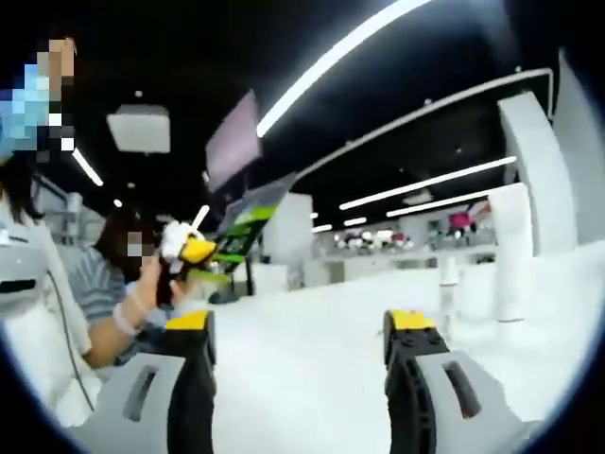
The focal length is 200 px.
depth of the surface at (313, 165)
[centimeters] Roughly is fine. 394 cm.
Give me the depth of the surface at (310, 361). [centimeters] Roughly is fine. About 21 cm.
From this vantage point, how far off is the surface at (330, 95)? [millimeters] Roughly 2242 mm from the viewpoint.
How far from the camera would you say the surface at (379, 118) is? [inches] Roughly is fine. Looks like 101 in.
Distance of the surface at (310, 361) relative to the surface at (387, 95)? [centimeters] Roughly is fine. Roughly 288 cm.
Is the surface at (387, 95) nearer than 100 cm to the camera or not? No
